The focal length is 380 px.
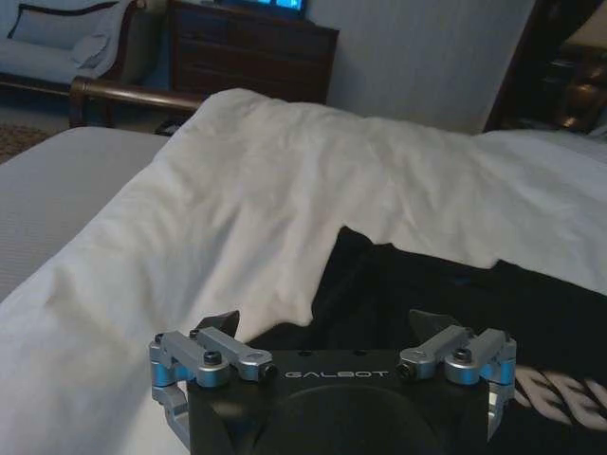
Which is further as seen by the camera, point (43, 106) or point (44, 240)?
point (43, 106)

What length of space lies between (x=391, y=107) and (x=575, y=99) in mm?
1486

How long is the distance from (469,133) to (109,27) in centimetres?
298.5

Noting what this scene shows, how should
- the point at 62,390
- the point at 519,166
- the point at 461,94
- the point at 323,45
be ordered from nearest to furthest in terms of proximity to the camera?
the point at 62,390 → the point at 519,166 → the point at 323,45 → the point at 461,94

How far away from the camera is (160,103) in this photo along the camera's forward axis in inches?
53.98

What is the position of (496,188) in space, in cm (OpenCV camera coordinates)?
(46.6, -10.6, 90.0)

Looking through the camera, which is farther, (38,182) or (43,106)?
(43,106)

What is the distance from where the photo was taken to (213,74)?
105.67 inches

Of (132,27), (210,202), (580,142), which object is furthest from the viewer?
(132,27)

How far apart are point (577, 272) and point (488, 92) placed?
322.6 centimetres

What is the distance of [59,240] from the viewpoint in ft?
2.383

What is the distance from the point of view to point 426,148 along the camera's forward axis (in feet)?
3.619

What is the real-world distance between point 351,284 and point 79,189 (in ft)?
2.670

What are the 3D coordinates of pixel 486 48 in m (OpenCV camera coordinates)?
(1.531, -1.537, 3.116)

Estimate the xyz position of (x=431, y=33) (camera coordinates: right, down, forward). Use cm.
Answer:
(104.2, -162.4, 304.4)

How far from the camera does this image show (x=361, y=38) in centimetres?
304.1

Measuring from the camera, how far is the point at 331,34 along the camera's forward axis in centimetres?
258.7

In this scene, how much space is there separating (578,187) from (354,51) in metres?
2.533

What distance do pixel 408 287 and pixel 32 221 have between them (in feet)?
2.480

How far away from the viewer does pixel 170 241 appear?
17.47 inches

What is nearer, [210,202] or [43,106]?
[210,202]

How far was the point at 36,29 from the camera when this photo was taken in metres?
2.805

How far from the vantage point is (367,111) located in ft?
10.888
